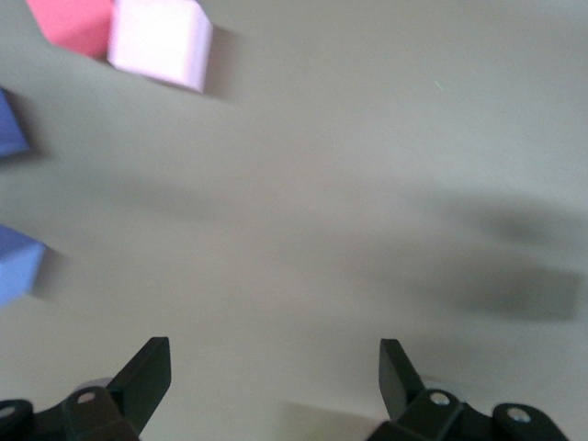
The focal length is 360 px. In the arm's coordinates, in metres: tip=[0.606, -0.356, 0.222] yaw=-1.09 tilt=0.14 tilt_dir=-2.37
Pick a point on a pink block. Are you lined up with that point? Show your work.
Pink block: at (160, 37)
Where the gripper would land: (278, 236)
Error right in the picture ≈ -0.089 m
Error up in the picture ≈ 0.183 m
Picture right, in the arm's axes = (cos(yaw), sin(yaw)) = (cos(-1.09), sin(-1.09)) = (0.462, -0.887)
Picture up, in the arm's axes = (-sin(yaw), cos(yaw)) = (0.887, 0.462)
Move = error right * picture right + error up * picture up = -0.089 * (0.462, -0.887) + 0.183 * (0.887, 0.462) = (0.121, 0.163) m
Goal = tip + move = (0.606, -0.356) + (0.121, 0.163) = (0.727, -0.193) m
Length of the move = sqrt(0.121^2 + 0.163^2) = 0.203 m
Lined up (within 0.02 m)? 0.203 >= 0.02, so no
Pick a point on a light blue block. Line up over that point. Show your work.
Light blue block: at (21, 252)
Where the gripper would land: (278, 236)
Error right in the picture ≈ -0.258 m
Error up in the picture ≈ -0.003 m
Picture right, in the arm's axes = (cos(yaw), sin(yaw)) = (cos(-1.09), sin(-1.09)) = (0.462, -0.887)
Picture up, in the arm's axes = (-sin(yaw), cos(yaw)) = (0.887, 0.462)
Move = error right * picture right + error up * picture up = -0.258 * (0.462, -0.887) + (-0.003) * (0.887, 0.462) = (-0.122, 0.227) m
Goal = tip + move = (0.606, -0.356) + (-0.122, 0.227) = (0.484, -0.129) m
Length of the move = sqrt((-0.122)^2 + 0.227^2) = 0.258 m
Lined up already (within 0.02 m)? 0.258 >= 0.02, so no
